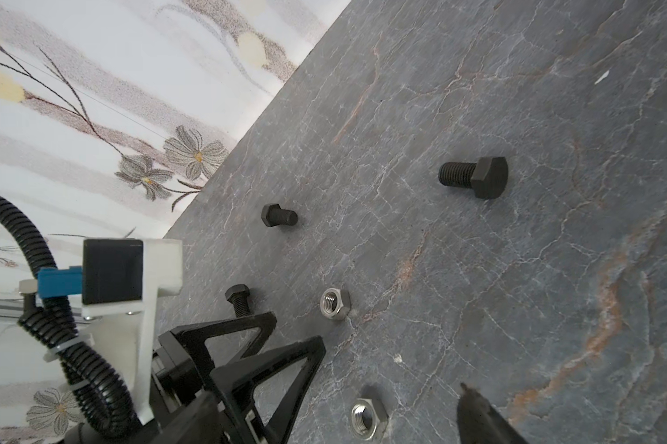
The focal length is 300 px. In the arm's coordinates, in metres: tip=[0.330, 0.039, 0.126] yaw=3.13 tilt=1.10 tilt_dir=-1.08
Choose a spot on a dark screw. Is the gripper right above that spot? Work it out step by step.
Dark screw: at (482, 175)
Going straight down, the gripper lands at: (472, 398)
Offset right in the image ≈ 0.038 m
Offset up in the image ≈ 0.112 m
Image right, in the arm's axes = (cos(yaw), sin(yaw)) = (cos(3.13), sin(3.13)) = (-1.000, 0.012)
Image up, in the arm's axes = (-sin(yaw), cos(yaw)) = (-0.012, -1.000)
Move = offset right × image right + offset up × image up = 0.038 × (-1.000, 0.012) + 0.112 × (-0.012, -1.000) = (-0.039, -0.112) m
Target = tip + move = (0.330, 0.039) + (-0.039, -0.112) = (0.291, -0.073) m
Length of the move = √((-0.039)² + (-0.112)²) = 0.119 m
Lined up (within 0.02 m)? 0.119 ≥ 0.02, so no
